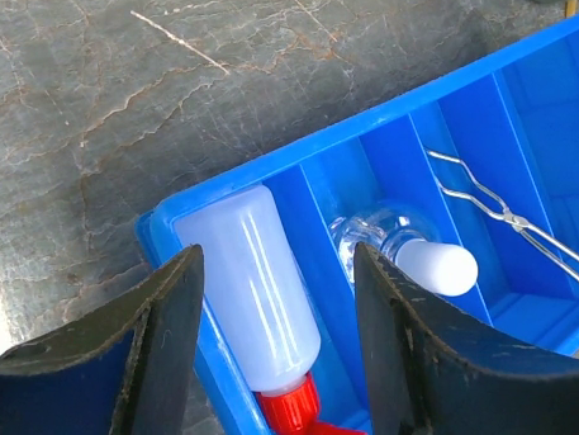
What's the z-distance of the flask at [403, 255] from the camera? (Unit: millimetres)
Around 277 mm
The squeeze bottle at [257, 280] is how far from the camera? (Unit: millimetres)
Around 262 mm
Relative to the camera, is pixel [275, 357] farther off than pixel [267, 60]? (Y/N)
N
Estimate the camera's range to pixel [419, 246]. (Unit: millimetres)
Around 272 mm
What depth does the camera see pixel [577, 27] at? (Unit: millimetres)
Around 341 mm
